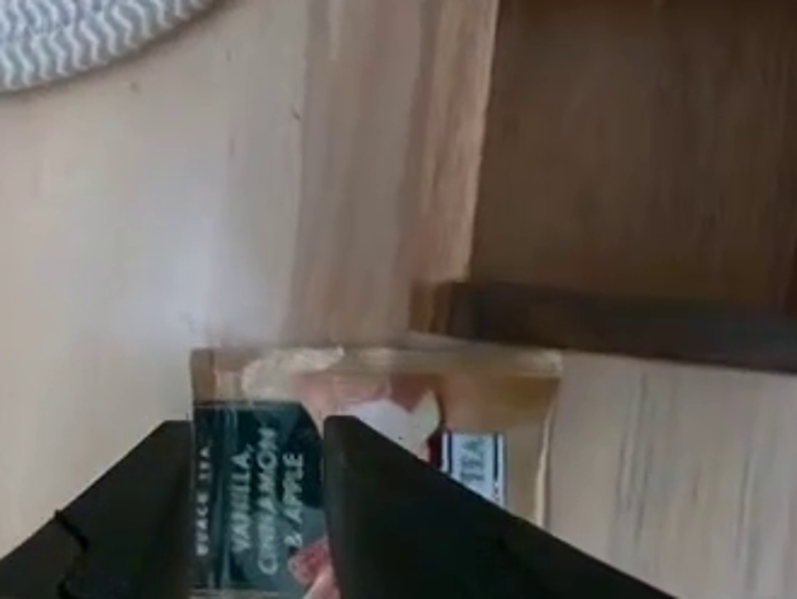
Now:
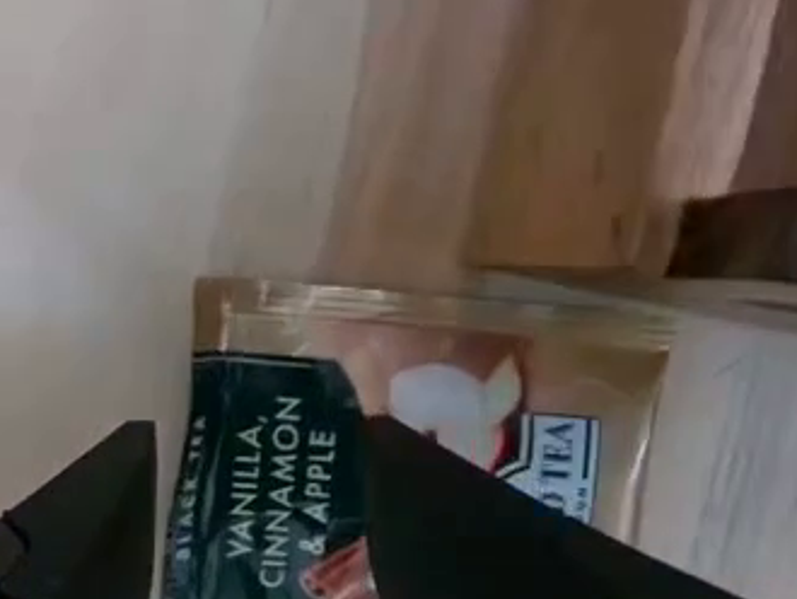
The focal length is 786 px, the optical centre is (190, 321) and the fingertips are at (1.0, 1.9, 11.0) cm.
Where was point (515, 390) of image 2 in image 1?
[435, 415]
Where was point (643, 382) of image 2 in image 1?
[540, 404]
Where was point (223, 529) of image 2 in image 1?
[229, 530]
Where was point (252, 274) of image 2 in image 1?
[234, 342]
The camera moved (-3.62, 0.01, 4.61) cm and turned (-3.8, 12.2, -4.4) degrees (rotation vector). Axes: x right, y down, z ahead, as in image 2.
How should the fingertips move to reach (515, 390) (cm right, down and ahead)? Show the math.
Match in image 1: (435, 415)
Lens distortion: small
With the camera's turn undone = (435, 415) rotated by (3.8, -12.2, 4.4) degrees = (254, 371)
Disparity in x = 254 - 515 = -261 px
Pixels from centre = 254 - 190 = 64 px
Depth = (focal length × move right - pixels from centre × move ahead) / disparity = (786 × (-3.62) - 64 × 4.61) / (-261) = (-2845.32 - 295.04) / (-261) = -3140.36 / (-261) = 12.0 cm
Right of the camera = (x - centre x) × depth / focal length = (515 - 190) × 12.0 / 786 = 5.0 cm
Down from the camera = (y - centre y) × depth / focal length = (390 - 321) × 12.0 / 786 = 1.1 cm
Offset = (right, down, depth) - fingertips = (5.0, 1.1, 12.0) - (1.0, 1.9, 11.0) = (4.0, -0.8, 1.0) cm
If I closed now, would that point be between the fingertips? maybe
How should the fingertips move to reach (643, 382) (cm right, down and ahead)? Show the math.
Match in image 1: (540, 404)
Lens distortion: small
With the camera's turn undone = (540, 404) rotated by (3.8, -12.2, 4.4) degrees = (348, 366)
Disparity in x = 348 - 643 = -295 px
Pixels from centre = 348 - 190 = 158 px
Depth = (focal length × move right - pixels from centre × move ahead) / disparity = (786 × (-3.62) - 158 × 4.61) / (-295) = (-2845.32 - 728.38) / (-295) = -3573.7 / (-295) = 12.1 cm
Right of the camera = (x - centre x) × depth / focal length = (643 - 190) × 12.1 / 786 = 7.0 cm
Down from the camera = (y - centre y) × depth / focal length = (382 - 321) × 12.1 / 786 = 0.9 cm
Offset = (right, down, depth) - fingertips = (7.0, 0.9, 12.1) - (1.0, 1.9, 11.0) = (6.0, -1.0, 1.1) cm
If I closed now, would that point be between the fingertips? no
